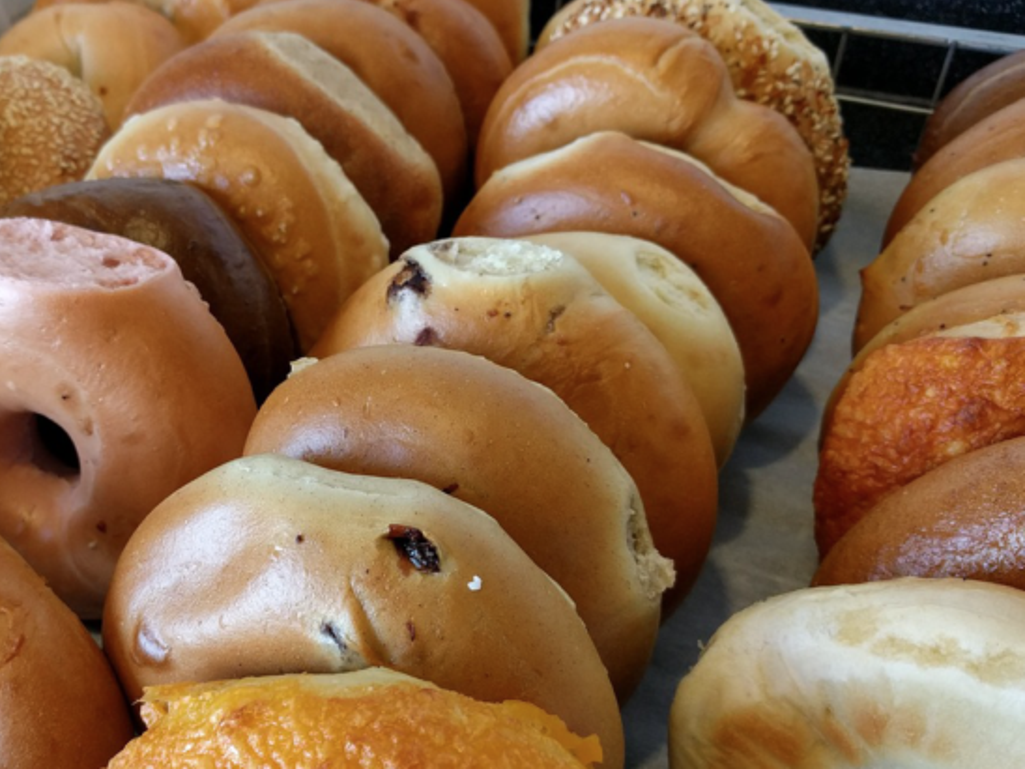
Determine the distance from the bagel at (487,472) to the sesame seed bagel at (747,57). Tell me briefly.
About 24.6 cm.
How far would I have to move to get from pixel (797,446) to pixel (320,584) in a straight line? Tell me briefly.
About 24.7 cm apart.
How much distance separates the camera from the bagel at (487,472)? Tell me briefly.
Looks like 35.3 cm.
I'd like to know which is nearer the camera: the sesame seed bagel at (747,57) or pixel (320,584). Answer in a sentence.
The nearer one is pixel (320,584).
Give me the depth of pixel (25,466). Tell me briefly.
Roughly 43.8 cm.
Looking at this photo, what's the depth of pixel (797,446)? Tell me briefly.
51.9 cm or so.
